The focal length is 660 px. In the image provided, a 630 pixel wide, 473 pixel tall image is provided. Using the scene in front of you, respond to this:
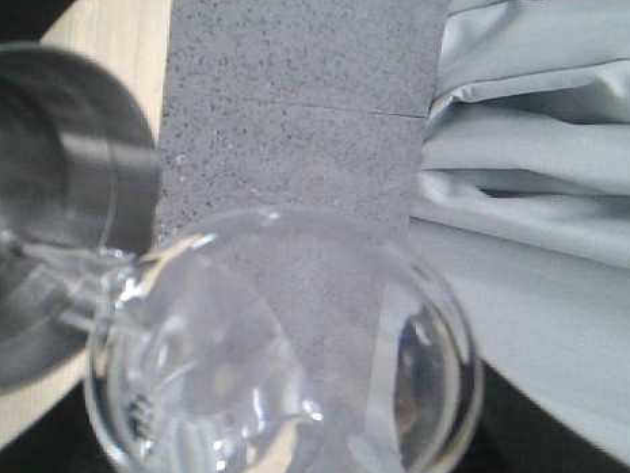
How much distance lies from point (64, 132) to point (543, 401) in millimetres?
503

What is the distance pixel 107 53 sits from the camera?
24.3 cm

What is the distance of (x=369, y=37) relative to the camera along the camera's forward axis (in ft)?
1.439

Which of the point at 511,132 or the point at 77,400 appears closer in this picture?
the point at 77,400

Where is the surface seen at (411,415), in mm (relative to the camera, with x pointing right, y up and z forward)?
(16, -29, 112)

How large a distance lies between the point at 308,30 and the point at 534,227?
238mm

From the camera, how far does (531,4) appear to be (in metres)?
0.508

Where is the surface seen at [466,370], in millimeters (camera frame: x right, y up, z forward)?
(21, -18, 95)

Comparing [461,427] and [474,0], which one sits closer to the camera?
[461,427]

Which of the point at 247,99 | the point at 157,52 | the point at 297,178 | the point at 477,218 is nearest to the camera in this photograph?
the point at 157,52

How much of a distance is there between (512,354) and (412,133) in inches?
7.72

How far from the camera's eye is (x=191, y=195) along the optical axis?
329mm

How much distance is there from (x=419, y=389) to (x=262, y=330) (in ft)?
0.088

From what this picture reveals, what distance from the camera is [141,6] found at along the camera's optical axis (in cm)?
25.0

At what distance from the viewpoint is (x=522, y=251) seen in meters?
0.554

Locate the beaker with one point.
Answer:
[282,380]

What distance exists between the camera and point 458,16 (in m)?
0.540

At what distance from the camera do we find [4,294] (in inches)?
4.09
